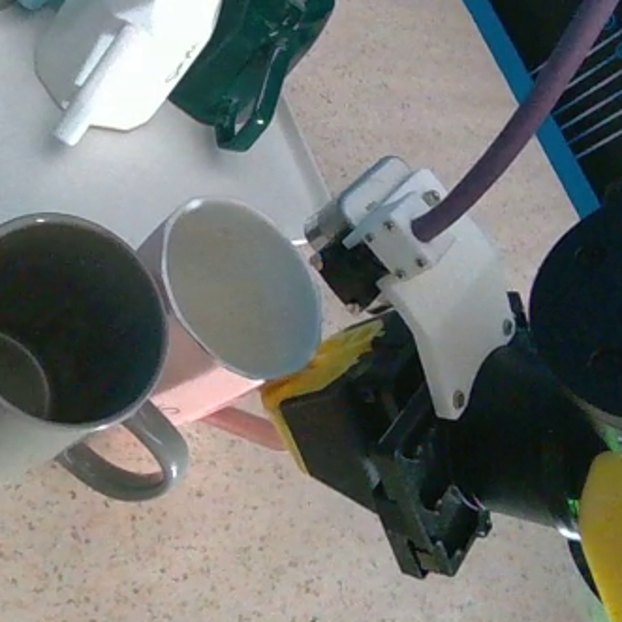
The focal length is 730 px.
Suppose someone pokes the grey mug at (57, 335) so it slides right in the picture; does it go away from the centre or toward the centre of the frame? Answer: toward the centre
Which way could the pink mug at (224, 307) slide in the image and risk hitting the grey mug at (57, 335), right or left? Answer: left
